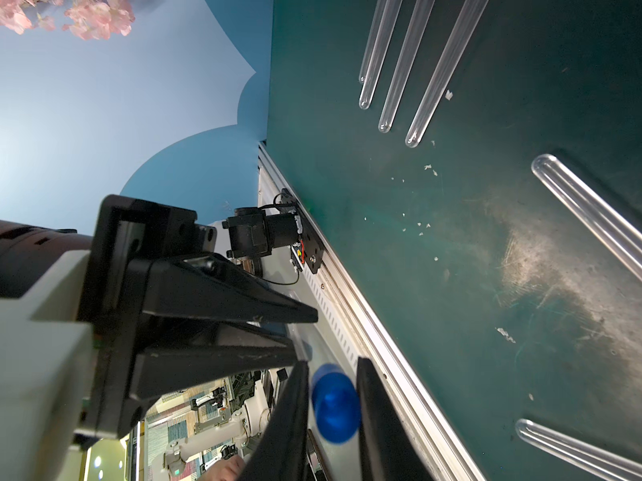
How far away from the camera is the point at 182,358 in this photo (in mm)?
118

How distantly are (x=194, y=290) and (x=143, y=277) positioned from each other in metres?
0.020

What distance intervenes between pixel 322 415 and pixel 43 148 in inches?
30.39

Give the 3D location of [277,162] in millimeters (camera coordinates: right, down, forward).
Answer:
(-101, -173, 627)

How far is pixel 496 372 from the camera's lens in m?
0.227

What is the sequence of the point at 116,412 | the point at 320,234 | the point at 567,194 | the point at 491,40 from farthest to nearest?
the point at 320,234 → the point at 491,40 → the point at 567,194 → the point at 116,412

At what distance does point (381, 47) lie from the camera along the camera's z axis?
0.281 meters

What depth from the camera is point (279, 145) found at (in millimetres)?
598

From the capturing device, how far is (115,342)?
0.366ft

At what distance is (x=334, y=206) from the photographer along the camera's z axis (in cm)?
42.1

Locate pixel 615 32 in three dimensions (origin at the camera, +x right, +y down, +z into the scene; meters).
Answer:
(0.157, -0.103, 0.133)

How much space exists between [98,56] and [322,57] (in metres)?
0.438

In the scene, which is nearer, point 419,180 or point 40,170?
point 419,180

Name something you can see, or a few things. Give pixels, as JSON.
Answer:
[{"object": "blue stopper", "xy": [334, 404]}]

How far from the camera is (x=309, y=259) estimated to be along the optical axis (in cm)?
51.0

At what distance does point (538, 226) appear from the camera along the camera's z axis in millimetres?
182

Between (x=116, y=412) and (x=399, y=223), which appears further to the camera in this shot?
(x=399, y=223)

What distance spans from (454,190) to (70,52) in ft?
2.227
